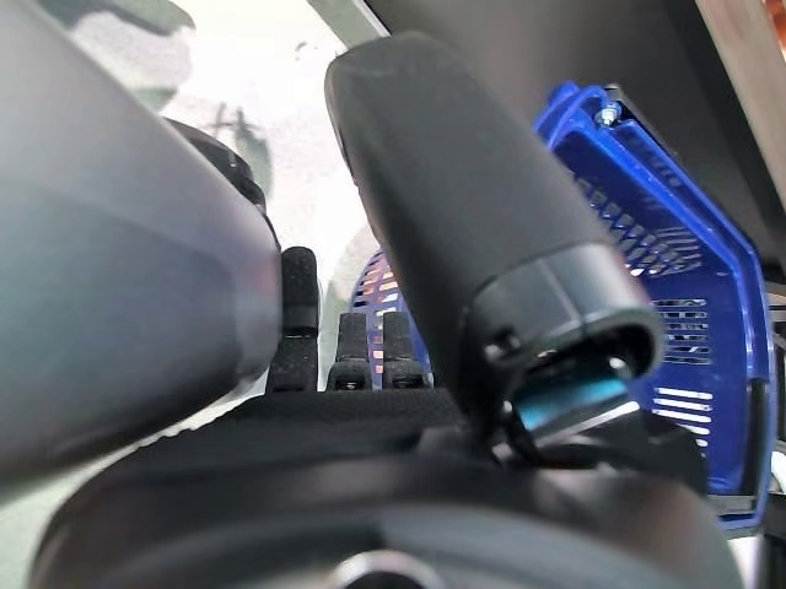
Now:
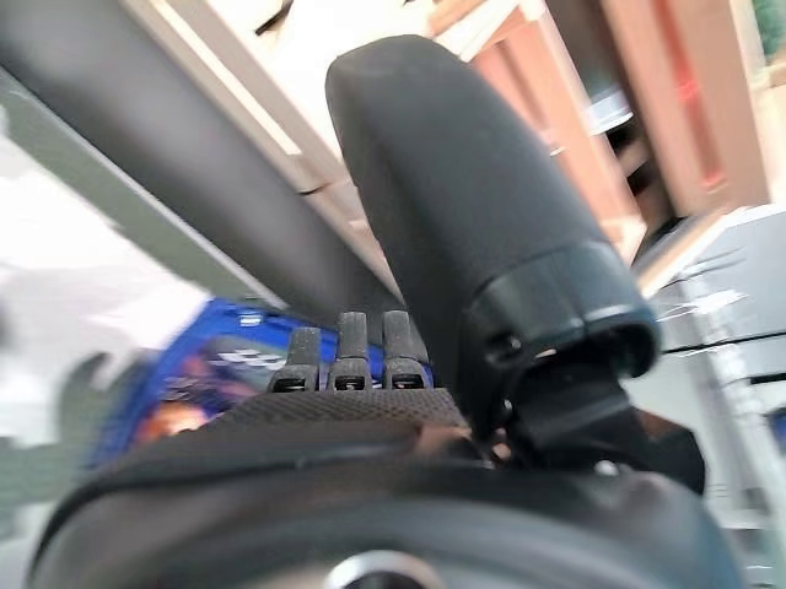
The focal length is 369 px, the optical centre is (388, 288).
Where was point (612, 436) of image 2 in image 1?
on the gripper
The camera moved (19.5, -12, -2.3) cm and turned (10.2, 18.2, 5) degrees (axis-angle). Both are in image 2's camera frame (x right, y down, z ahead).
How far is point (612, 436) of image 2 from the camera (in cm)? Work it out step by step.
Same point in image 1: it moves with the camera, so can't triangulate
Depth: about 5.5 cm
